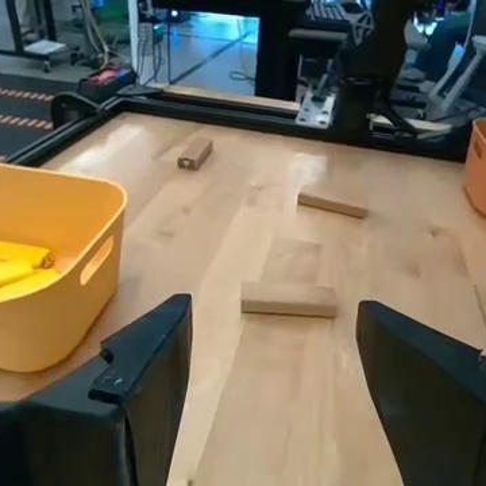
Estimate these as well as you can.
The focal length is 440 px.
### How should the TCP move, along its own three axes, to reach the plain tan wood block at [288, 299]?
2.5 centimetres to the right, 10.1 centimetres down, 21.5 centimetres forward

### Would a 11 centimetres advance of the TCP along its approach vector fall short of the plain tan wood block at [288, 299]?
Yes

